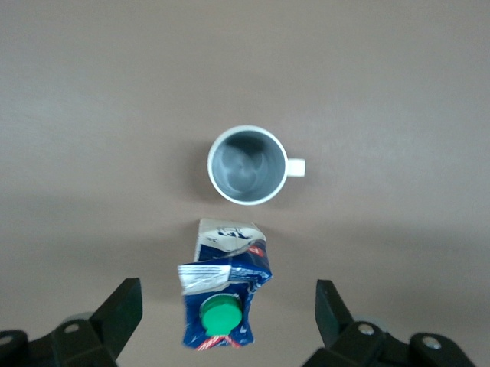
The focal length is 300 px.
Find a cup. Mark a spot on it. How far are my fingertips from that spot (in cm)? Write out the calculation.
Where the fingertips would meet: pixel (228, 298), depth ~ 16.4 cm
Cup: pixel (246, 164), depth ~ 39.4 cm
Ahead = object depth - fingertip depth = 39.4 - 16.4 = 23.0 cm
Right of the fingertips ~ 1.0 cm
Down from the fingertips ~ -9.2 cm
Straight-line distance = sqrt(ahead**2 + right**2 + down**2) = sqrt(23.0**2 + 1.0**2 + (-9.2)**2) = 24.8 cm
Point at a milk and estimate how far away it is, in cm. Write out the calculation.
Position in the image: (223, 299)
Edge pixels: (182, 286), (269, 279)
Apparent size = sqrt((269 - 182)**2 + (286 - 279)**2) = 87 px
Physical size ~ 6.5 cm
Distance from the camera = focal length * physical size / apparent size = 300 * 6.5 / 87 = 22.4 cm
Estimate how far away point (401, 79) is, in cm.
40.7
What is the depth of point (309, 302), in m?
0.417
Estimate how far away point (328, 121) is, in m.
0.402
